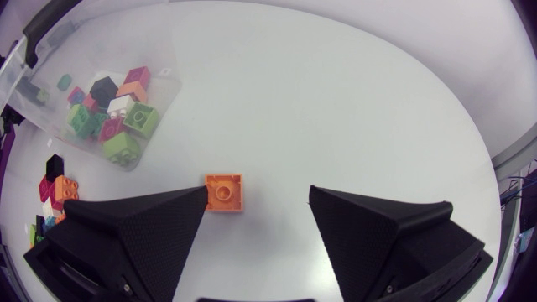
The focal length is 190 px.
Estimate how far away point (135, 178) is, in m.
0.17
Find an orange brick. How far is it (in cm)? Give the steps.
Pixel: (224, 184)
Endpoints: (224, 174), (224, 211)
Size in pixels = 211 - 174 = 37 px
Actual size ~ 3.2 cm
Depth = focal length * actual size / size in pixels = 190 * 3.2 / 37 = 16.4 cm
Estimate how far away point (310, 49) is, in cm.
27.1
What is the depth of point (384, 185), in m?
0.18
